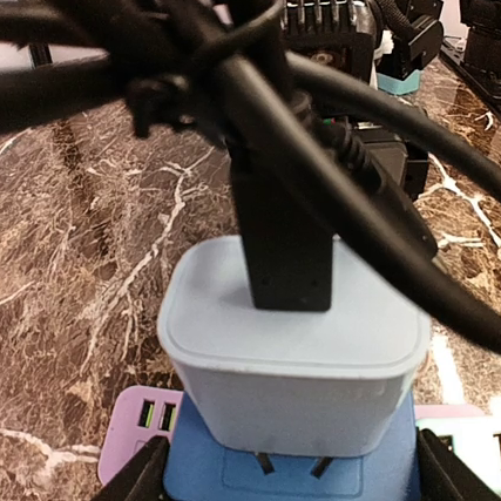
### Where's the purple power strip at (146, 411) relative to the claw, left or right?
left

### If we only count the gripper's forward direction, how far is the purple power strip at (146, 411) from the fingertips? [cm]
4.6

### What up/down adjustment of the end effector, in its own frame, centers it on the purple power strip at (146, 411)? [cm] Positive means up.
-3.8

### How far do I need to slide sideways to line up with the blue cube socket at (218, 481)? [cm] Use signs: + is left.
+1.7

